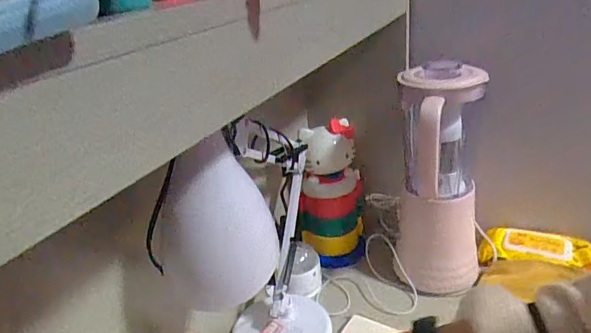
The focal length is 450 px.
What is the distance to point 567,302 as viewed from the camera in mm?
325

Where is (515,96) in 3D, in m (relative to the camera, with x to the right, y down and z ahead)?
(0.318, -0.100, 0.651)

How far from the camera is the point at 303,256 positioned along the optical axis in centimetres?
75.1

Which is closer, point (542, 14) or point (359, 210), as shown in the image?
point (542, 14)

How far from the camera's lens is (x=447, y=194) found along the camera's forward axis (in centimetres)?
67.6

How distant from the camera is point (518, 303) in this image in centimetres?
35.1

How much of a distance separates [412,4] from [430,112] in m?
0.231

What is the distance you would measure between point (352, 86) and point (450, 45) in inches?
9.95

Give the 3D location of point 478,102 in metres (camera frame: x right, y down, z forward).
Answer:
(0.254, -0.088, 0.628)

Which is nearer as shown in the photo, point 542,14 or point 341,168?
point 542,14

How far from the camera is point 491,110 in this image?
2.129ft

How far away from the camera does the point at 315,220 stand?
80.1 cm

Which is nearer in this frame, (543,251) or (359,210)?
(543,251)

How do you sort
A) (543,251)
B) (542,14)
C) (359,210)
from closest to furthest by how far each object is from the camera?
(542,14)
(543,251)
(359,210)

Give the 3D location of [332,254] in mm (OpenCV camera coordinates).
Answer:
(68, 162, 832)

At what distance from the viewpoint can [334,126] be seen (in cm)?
73.1

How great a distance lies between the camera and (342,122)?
0.777 m

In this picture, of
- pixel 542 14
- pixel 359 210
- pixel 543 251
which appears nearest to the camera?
pixel 542 14

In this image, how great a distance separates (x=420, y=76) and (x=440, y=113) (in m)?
0.071

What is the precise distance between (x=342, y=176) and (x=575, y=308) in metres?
0.489

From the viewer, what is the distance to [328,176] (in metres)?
0.778

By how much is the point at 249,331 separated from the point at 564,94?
0.579 meters
